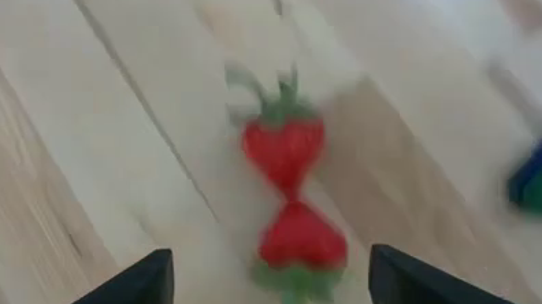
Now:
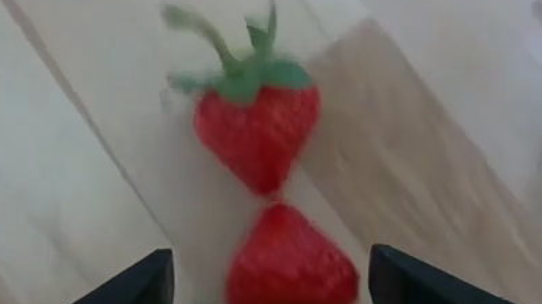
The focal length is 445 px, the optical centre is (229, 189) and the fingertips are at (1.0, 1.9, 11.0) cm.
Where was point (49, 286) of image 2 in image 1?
[135, 253]
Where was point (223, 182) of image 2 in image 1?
[257, 186]
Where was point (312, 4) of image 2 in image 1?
[325, 64]
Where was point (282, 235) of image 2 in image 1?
[297, 223]
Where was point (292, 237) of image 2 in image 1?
[304, 224]
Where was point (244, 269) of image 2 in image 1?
[271, 243]
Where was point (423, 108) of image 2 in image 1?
[400, 138]
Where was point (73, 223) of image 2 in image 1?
[153, 210]
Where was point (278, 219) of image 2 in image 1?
[295, 212]
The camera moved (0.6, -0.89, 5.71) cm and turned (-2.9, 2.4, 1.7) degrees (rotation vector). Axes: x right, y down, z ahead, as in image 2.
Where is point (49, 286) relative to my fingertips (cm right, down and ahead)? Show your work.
In image 1: (135, 253)
Lens distortion: small
Without the rotation = (135, 253) rotated by (2.9, -2.4, -1.7) degrees = (118, 234)
Disparity in x = 118 - 49 = 69 px
Pixels from centre = 118 - 229 = -111 px
Depth = (focal length * move right - pixels from centre * move ahead) / disparity = (445 * 0.6 - (-111) * 5.71) / 69 = (267 - (-633.81)) / 69 = 900.81 / 69 = 13.1 cm
Right of the camera = (x - centre x) * depth / focal length = (49 - 229) * 13.1 / 445 = -5.3 cm
Down from the camera = (y - centre y) * depth / focal length = (286 - 189) * 13.1 / 445 = 2.9 cm
Offset = (right, down, depth) - fingertips = (-5.3, 2.9, 13.1) - (1.0, 1.9, 11.0) = (-6.3, 1.0, 2.1) cm
Between the fingers? no
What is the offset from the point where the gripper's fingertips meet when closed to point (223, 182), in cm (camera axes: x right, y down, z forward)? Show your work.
In image 1: (257, 186)
Lens distortion: small
Without the rotation = (257, 186) rotated by (2.9, -2.4, -1.7) degrees = (238, 163)
Disparity in y = 163 - 182 = -19 px
Pixels from centre = 163 - 189 = -26 px
Depth = (focal length * move down - pixels from centre * move ahead) / disparity = (445 * (-0.89) - (-26) * 5.71) / (-19) = (-396.05 - (-148.46)) / (-19) = -247.59 / (-19) = 13.0 cm
Right of the camera = (x - centre x) * depth / focal length = (223 - 229) * 13.0 / 445 = -0.2 cm
Down from the camera = (y - centre y) * depth / focal length = (182 - 189) * 13.0 / 445 = -0.2 cm
Offset = (right, down, depth) - fingertips = (-0.2, -0.2, 13.0) - (1.0, 1.9, 11.0) = (-1.2, -2.1, 2.0) cm
Between the fingers? no
